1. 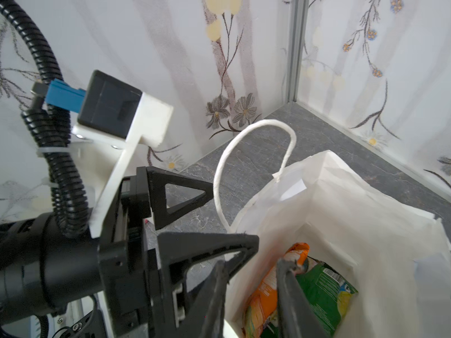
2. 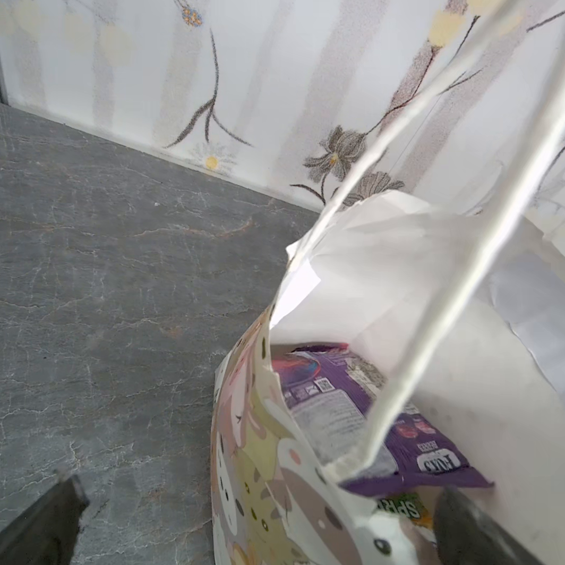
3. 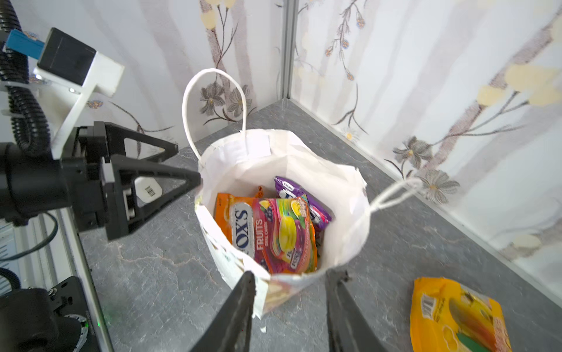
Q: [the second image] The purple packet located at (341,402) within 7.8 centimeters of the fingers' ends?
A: no
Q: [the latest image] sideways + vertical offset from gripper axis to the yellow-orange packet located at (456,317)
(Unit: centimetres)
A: 30.2 to the right / 29.3 down
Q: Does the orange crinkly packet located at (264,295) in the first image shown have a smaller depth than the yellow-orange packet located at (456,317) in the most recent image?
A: yes
